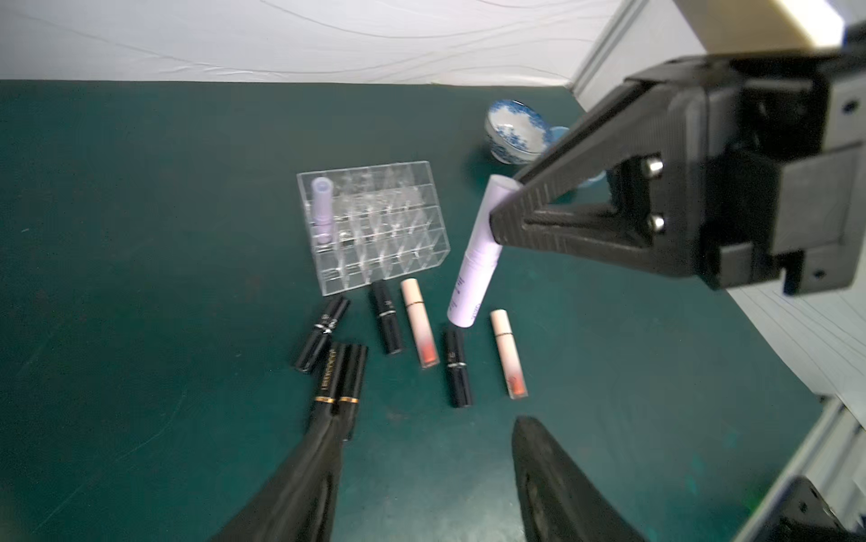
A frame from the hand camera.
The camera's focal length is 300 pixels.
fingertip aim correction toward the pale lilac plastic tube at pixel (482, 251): 27 millimeters to the right; 25 millimeters up
